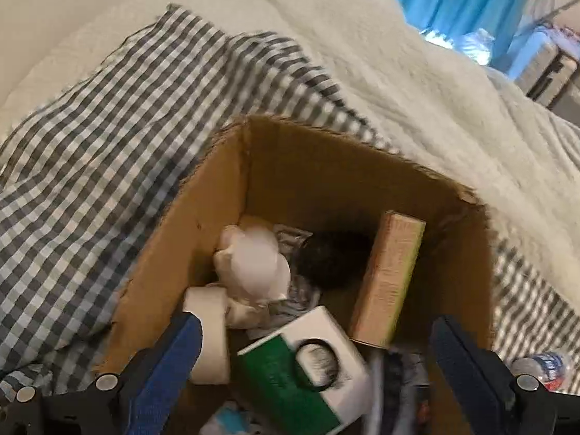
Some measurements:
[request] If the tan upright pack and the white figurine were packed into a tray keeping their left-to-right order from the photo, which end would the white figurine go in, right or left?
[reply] left
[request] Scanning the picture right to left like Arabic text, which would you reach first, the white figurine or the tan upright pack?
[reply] the tan upright pack
